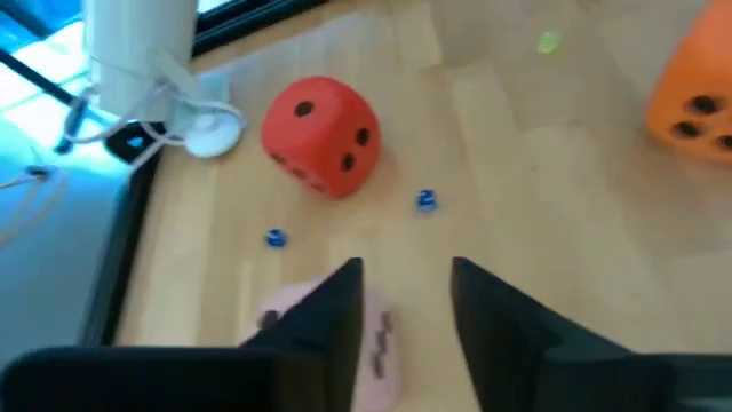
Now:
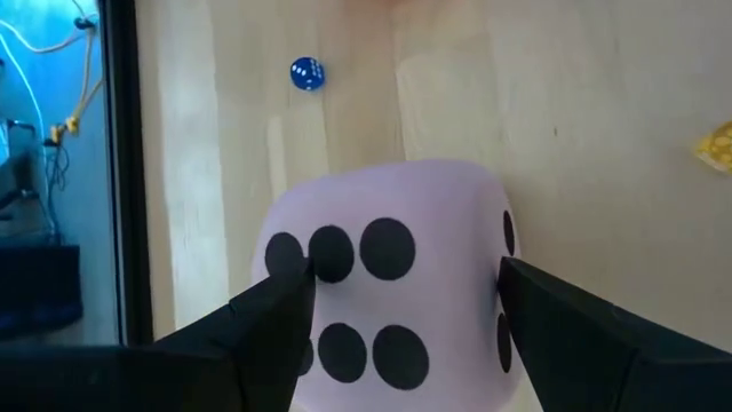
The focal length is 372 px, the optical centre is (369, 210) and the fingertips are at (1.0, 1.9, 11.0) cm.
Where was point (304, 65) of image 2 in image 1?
[275, 234]
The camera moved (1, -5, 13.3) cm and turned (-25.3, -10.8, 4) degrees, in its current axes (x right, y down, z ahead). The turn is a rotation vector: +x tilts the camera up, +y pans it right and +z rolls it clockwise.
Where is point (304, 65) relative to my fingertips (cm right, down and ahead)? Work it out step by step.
In image 1: (275, 234)
Lens distortion: small
With the camera's turn undone = (275, 234) rotated by (25.3, 10.8, -4) degrees = (340, 69)
Disparity in x = 340 - 304 = 36 px
Pixels from centre = 340 - 369 = -29 px
Depth = (focal length * move right - pixels from centre * move ahead) / disparity = (372 * 1 - (-29) * 13.3) / 36 = (372 - (-385.7)) / 36 = 757.7 / 36 = 21.0 cm
Right of the camera = (x - centre x) * depth / focal length = (304 - 369) * 21.0 / 372 = -3.7 cm
Down from the camera = (y - centre y) * depth / focal length = (65 - 210) * 21.0 / 372 = -8.2 cm
From the fingertips = (right, down, depth) - fingertips = (-3.7, -8.2, 21.0) - (1.0, 1.9, 11.0) = (-4.7, -10.1, 10.0) cm
Between the fingers? no
